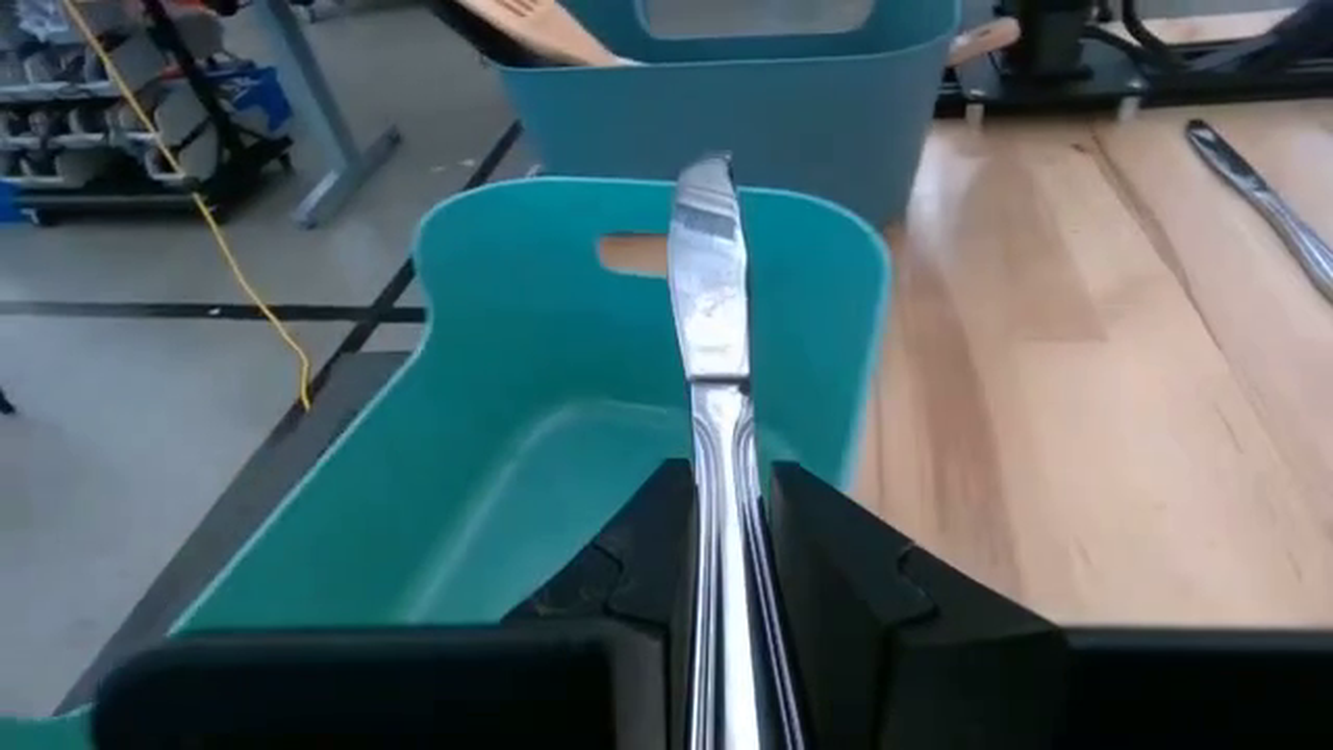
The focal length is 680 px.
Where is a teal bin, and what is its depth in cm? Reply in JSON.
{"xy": [813, 103], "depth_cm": 35.3}
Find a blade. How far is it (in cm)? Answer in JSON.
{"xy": [711, 294], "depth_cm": 13.5}
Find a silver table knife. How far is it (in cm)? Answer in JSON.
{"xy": [742, 690], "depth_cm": 8.2}
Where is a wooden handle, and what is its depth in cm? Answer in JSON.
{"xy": [992, 34], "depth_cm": 39.4}
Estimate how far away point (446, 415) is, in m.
0.28
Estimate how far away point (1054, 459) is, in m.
0.28
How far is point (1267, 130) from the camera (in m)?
0.45
